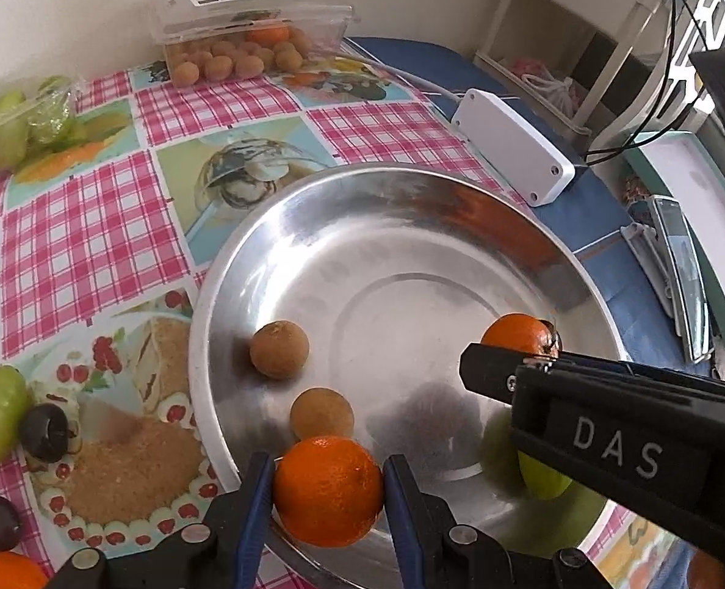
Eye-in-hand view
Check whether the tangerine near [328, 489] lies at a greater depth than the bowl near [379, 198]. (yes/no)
No.
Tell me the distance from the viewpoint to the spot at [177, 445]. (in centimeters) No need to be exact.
Relative to the camera, the spot at [177, 445] sits at a depth of 14 centimeters.
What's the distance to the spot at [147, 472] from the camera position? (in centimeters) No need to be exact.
Seen from the camera, the spot at [147, 472] lies at a depth of 13 centimeters.
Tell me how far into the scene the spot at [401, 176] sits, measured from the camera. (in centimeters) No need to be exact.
The spot at [401, 176] is at a depth of 22 centimeters.
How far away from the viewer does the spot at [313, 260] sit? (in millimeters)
The camera sees the spot at [313, 260] at a depth of 203 millimeters.
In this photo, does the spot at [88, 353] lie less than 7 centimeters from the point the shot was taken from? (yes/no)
No.
